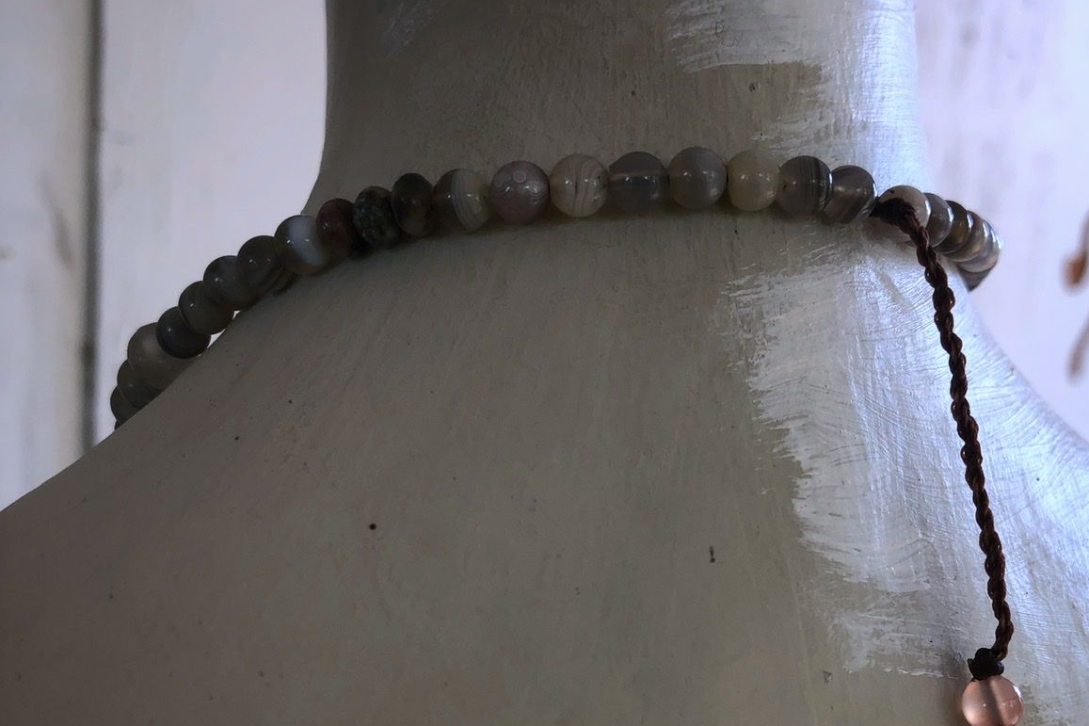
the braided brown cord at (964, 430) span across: 0.2 cm
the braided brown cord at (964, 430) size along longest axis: 6.8 cm
